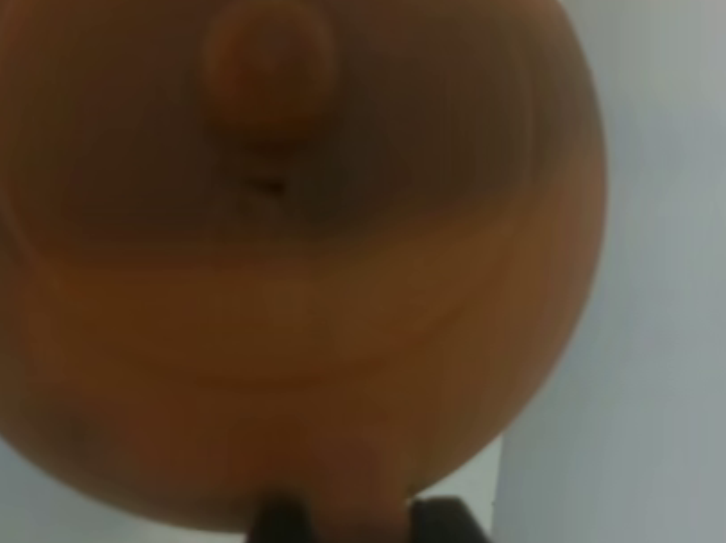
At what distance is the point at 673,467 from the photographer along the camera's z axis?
1.334 feet

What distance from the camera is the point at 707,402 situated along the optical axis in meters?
0.399

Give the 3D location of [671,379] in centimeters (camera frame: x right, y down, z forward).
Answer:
(11.2, 4.0, 40.5)

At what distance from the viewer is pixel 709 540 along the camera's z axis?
1.312 ft

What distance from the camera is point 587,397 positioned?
1.398 ft

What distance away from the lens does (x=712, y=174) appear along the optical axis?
0.390m

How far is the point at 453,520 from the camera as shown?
109 mm

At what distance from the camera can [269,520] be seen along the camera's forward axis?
11.0 cm

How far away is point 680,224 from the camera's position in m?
0.399

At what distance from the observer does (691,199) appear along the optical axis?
1.296ft
